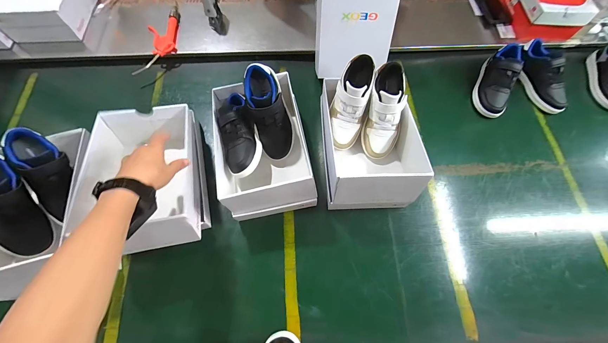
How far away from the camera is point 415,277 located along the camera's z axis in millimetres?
569

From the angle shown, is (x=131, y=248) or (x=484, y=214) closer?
(x=131, y=248)

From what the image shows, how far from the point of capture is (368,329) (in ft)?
1.74

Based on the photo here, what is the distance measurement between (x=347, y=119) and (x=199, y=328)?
0.53 meters

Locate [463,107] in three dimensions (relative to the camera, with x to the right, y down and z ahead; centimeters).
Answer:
(54.4, -21.8, 90.0)

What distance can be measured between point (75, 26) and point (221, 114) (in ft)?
1.91

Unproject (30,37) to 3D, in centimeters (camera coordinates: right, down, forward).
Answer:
(-78.6, -38.3, 75.6)

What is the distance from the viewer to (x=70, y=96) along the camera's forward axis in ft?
3.08

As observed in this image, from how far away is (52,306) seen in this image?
9.49 inches

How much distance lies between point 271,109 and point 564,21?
894mm

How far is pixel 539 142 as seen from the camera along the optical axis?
0.73 m

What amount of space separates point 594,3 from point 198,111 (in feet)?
3.83

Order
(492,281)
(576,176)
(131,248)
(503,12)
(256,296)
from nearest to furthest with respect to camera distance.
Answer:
1. (131,248)
2. (256,296)
3. (492,281)
4. (576,176)
5. (503,12)

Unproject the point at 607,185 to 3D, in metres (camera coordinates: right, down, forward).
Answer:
(0.809, 0.036, 0.702)

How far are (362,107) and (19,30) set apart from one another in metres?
0.96

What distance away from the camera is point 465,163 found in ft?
2.22

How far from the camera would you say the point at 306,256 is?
573 mm

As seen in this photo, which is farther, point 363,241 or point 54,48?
point 54,48

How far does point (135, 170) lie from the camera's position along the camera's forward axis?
371 millimetres

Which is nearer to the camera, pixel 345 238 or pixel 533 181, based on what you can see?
pixel 345 238

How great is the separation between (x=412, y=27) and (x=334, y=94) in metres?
0.66

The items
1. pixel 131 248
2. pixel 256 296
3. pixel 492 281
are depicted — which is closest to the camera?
pixel 131 248

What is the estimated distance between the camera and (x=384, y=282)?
568mm
